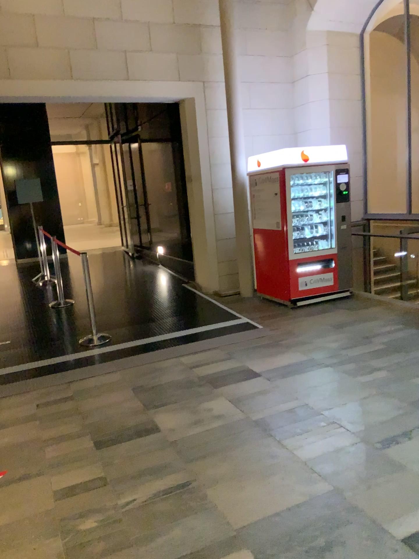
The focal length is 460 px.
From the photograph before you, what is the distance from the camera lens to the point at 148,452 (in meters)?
2.94

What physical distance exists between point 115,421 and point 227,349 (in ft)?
5.40

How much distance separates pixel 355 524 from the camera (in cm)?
217

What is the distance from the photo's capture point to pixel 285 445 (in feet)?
9.41

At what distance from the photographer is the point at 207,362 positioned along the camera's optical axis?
4.44 metres

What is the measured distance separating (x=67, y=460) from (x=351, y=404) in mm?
1965

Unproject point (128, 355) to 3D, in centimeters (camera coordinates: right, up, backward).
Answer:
(-83, -85, -480)

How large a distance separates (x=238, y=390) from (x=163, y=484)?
49.9 inches

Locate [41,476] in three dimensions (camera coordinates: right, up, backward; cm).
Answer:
(-100, -121, -277)

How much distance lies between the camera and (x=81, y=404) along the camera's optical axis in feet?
12.2

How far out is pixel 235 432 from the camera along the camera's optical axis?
309cm

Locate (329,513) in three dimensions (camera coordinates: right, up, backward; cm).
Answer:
(59, -116, -225)

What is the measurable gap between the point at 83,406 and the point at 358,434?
81.7 inches

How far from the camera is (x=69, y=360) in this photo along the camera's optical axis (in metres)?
4.77

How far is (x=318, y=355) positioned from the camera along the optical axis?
4.33 m

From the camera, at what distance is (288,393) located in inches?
142

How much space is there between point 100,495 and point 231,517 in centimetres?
75
